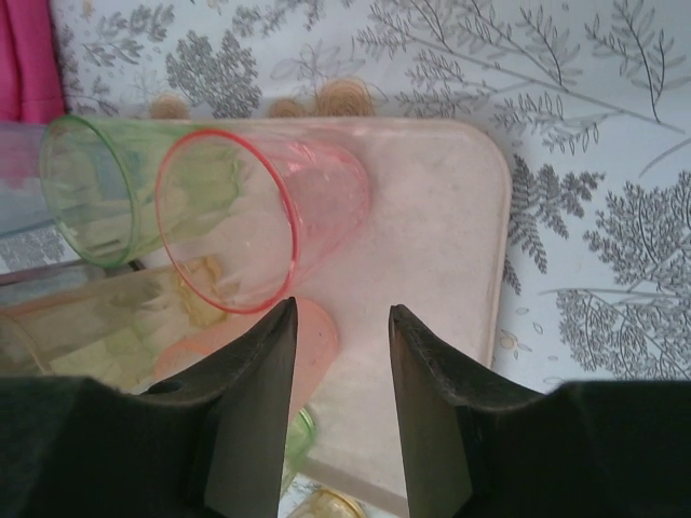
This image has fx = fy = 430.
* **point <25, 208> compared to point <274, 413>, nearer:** point <274, 413>
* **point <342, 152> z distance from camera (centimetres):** 23.9
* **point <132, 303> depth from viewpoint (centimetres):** 26.0
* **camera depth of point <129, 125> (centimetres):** 22.7
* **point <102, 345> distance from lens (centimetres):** 23.4
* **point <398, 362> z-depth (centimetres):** 12.0
